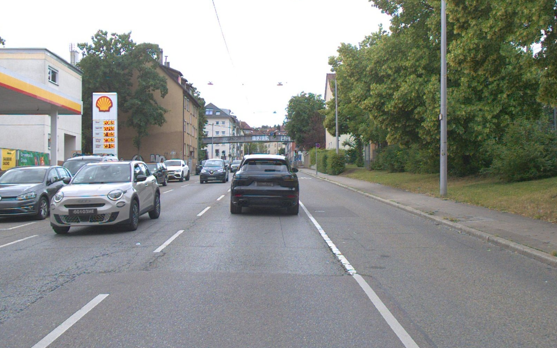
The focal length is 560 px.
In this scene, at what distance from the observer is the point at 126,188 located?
12773mm

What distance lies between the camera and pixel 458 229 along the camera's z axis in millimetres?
12790

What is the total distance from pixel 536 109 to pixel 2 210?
68.0 feet

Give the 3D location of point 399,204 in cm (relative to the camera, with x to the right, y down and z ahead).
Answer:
(401, 95, 1868)

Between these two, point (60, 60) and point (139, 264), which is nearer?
point (139, 264)

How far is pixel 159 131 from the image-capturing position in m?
69.3

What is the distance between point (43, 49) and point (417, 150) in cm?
3134

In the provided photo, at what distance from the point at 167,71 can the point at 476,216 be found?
61.4 m

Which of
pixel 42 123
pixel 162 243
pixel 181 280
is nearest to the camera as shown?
pixel 181 280

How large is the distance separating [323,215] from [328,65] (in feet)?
157

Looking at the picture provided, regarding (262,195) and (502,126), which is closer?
(262,195)

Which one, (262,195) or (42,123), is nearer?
(262,195)

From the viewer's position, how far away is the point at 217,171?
37.9 metres

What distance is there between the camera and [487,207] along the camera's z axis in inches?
639

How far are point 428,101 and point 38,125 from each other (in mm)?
33667

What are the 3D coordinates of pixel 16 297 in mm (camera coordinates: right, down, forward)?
(-3017, 1352, 6544)

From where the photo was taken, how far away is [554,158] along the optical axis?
20654 mm

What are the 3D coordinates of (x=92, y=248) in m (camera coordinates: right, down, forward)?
(-3.39, 1.29, 10.31)

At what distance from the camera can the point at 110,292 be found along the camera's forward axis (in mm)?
6602

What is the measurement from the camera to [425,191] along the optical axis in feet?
76.4

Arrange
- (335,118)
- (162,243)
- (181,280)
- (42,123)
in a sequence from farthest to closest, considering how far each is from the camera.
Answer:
(335,118) → (42,123) → (162,243) → (181,280)

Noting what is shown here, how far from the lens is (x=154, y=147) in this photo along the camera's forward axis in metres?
69.3

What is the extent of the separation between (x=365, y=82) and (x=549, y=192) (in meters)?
13.1
